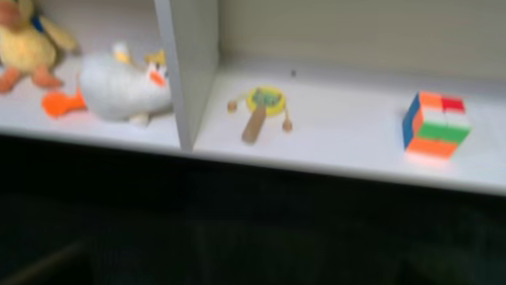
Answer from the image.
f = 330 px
The TCP must translate sideways to align with the cube, by 19.7 cm right.
Along the tool axis, the cube sits beyond the tool tip by 25.6 cm.
